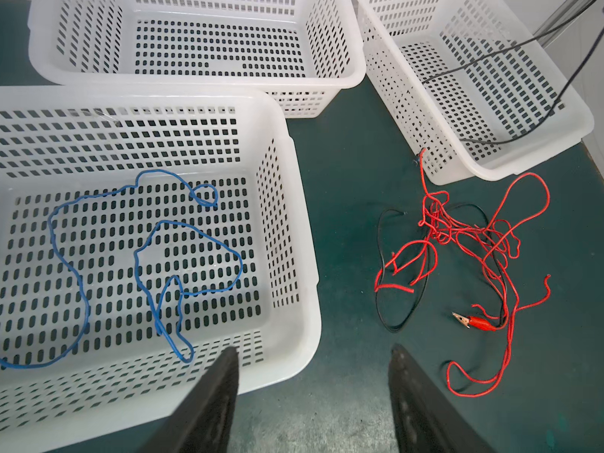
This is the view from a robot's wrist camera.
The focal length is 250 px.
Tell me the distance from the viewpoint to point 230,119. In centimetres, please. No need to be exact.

29 cm

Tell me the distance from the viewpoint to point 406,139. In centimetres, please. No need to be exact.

41 cm

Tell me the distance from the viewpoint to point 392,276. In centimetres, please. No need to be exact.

35 cm

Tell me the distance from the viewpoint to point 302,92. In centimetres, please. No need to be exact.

31 cm

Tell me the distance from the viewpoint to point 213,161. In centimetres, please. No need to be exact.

33 cm

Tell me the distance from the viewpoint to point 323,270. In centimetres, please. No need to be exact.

33 cm

